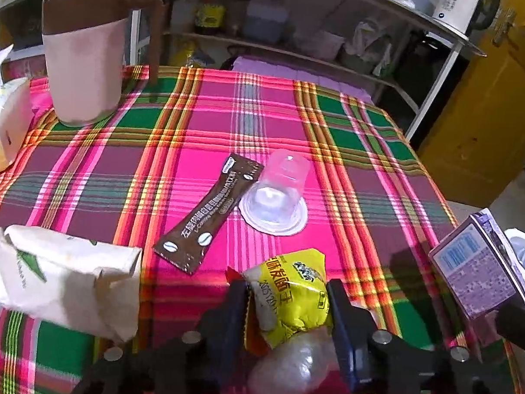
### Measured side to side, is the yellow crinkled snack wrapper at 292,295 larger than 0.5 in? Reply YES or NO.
YES

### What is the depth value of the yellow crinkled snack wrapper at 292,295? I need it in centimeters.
11 cm

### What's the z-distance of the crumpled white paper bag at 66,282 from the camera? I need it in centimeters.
9 cm

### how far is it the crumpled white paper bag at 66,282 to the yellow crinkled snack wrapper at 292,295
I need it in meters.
0.11 m

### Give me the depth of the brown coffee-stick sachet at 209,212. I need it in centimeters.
15 cm

